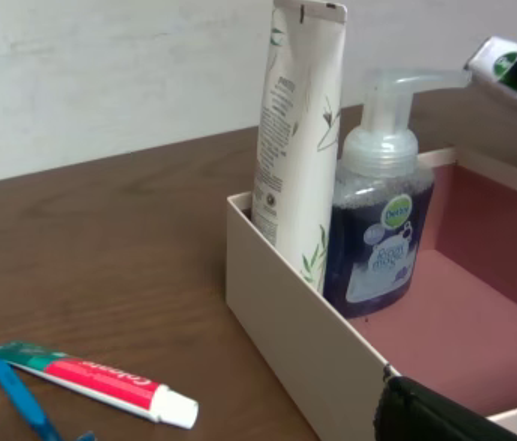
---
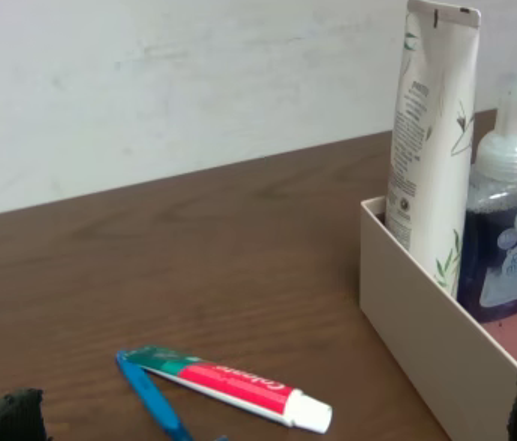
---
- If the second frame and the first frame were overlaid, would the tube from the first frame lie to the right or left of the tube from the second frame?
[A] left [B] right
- A
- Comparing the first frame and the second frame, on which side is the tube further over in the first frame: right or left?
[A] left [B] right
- A
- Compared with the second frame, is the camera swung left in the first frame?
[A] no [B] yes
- A
